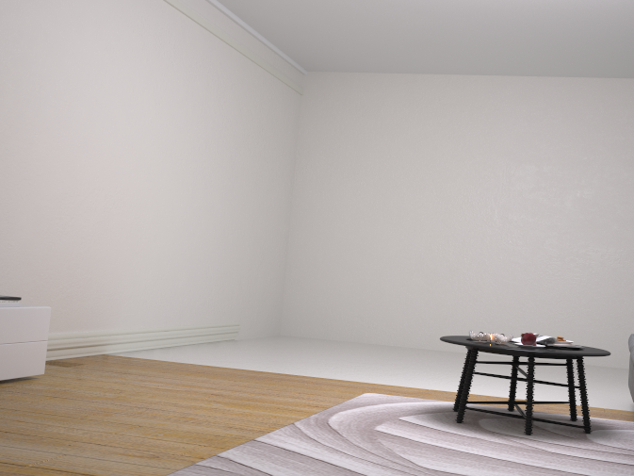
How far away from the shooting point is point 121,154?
21.9ft

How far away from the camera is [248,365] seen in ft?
21.9

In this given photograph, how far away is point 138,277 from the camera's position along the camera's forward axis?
7049 millimetres

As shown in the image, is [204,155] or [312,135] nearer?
[204,155]

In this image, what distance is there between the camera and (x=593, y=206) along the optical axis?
9034 mm

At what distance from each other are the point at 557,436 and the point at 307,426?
127 centimetres

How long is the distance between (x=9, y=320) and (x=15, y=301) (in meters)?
0.14

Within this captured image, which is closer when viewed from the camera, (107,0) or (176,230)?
(107,0)

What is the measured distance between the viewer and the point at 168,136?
24.0 feet

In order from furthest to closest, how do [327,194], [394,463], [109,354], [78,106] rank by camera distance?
[327,194], [109,354], [78,106], [394,463]

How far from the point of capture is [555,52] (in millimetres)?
8321

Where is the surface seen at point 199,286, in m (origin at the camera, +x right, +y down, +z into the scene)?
(-1.10, 0.45, 8.06)

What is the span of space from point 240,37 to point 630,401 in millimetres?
5144

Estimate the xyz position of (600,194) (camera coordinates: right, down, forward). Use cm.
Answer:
(315, -48, 902)

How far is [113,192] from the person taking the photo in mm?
6617

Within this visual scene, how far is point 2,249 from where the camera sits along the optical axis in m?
5.51

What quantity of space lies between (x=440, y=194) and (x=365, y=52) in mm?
1840

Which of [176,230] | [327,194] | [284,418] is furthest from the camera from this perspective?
[327,194]

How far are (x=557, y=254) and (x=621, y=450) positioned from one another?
545 cm

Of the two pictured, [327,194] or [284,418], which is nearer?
[284,418]

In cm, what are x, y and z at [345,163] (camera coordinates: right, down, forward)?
(34, -89, 1001)

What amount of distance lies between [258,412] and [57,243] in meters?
2.37

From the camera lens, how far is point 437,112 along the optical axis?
9.69 m
